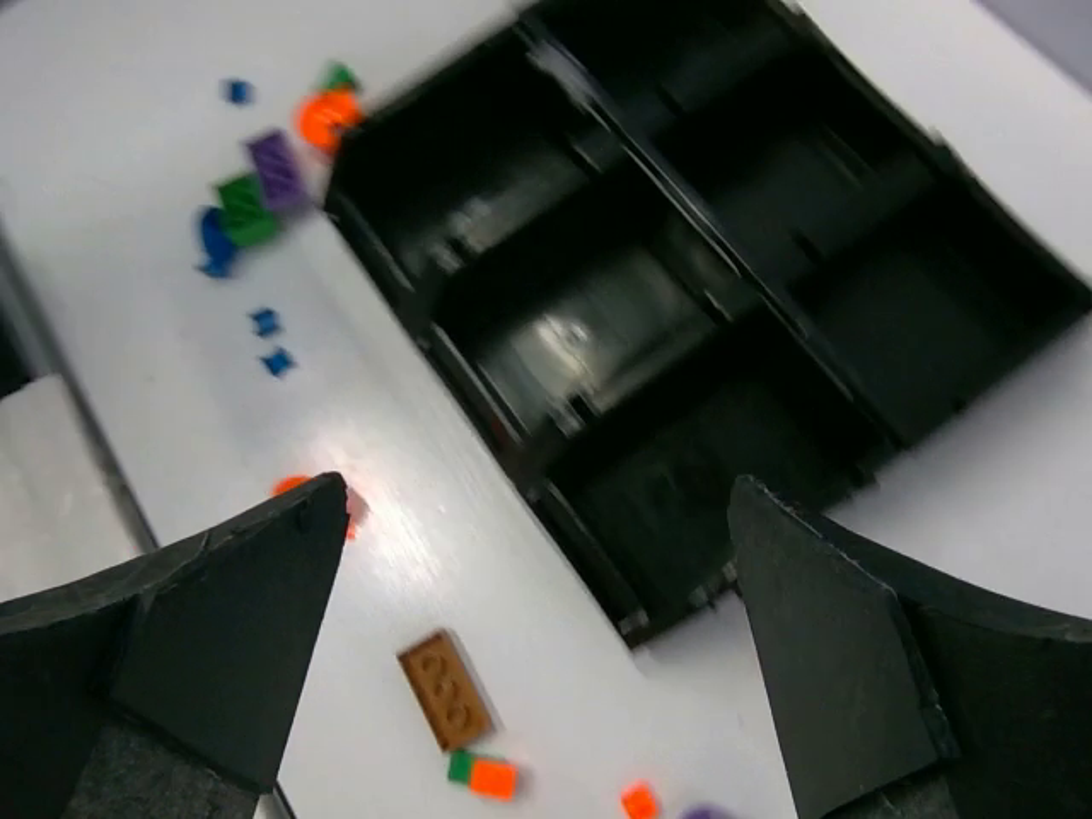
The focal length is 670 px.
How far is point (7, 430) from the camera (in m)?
0.476
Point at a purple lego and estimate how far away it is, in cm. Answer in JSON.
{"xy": [270, 152], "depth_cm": 49.5}
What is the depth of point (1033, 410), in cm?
40.8
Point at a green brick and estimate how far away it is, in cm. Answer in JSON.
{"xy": [251, 226], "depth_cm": 48.3}
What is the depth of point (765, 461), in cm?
41.4
